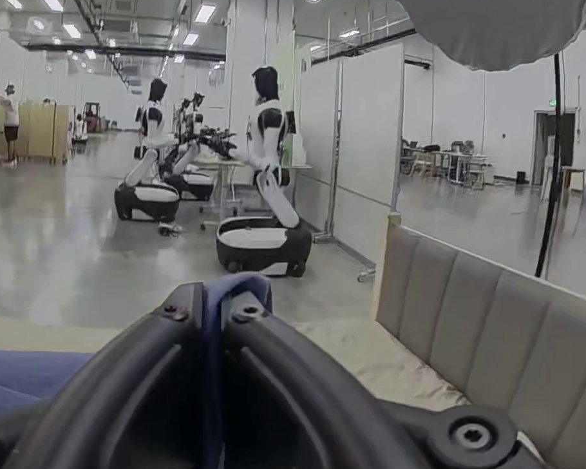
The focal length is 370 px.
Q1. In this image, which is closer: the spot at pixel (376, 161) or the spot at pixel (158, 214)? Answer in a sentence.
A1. Between the spot at pixel (376, 161) and the spot at pixel (158, 214), the one that comes first in depth is the spot at pixel (376, 161).

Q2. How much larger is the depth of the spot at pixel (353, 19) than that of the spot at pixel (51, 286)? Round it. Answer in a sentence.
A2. The distance from the camera to the spot at pixel (353, 19) exceeds that to the spot at pixel (51, 286) by 7.0 m.

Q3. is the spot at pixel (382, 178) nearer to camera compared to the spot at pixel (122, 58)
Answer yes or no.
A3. Yes.

